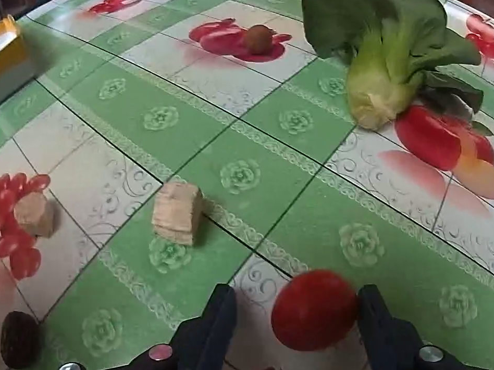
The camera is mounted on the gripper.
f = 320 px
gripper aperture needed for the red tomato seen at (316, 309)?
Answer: 2.8 cm
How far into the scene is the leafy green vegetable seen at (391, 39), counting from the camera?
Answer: 17.0 cm
